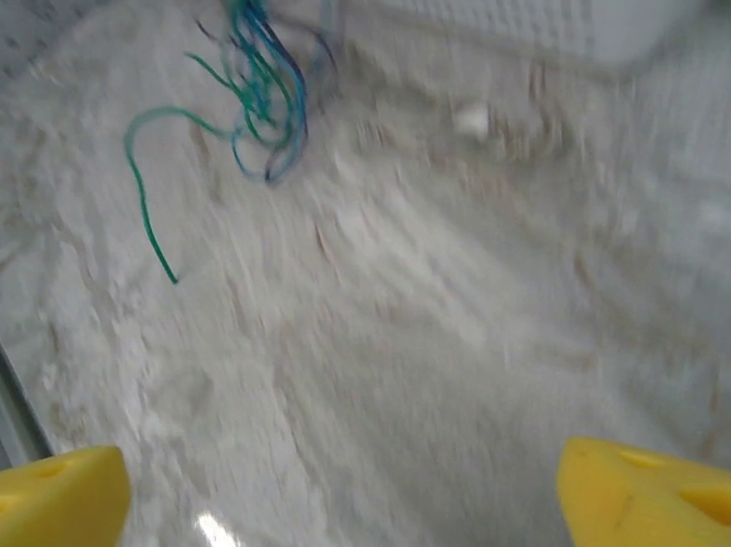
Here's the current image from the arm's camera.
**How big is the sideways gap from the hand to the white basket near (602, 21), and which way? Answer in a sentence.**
To be in line with the white basket near (602, 21), the fingertips should slide 12.3 centimetres to the right.

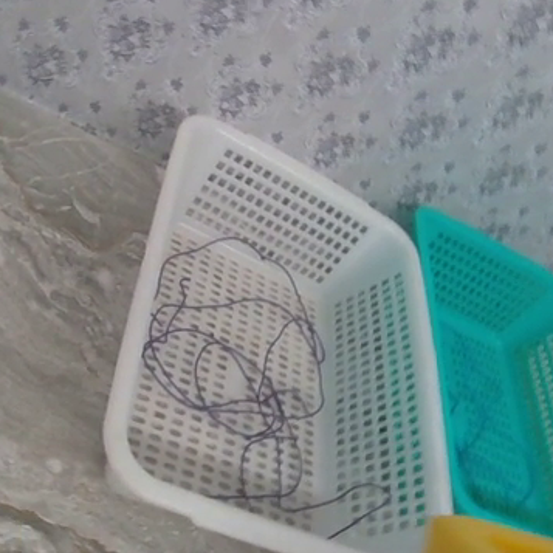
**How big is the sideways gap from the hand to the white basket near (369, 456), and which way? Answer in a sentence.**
To be in line with the white basket near (369, 456), the fingertips should slide 13.7 centimetres to the right.

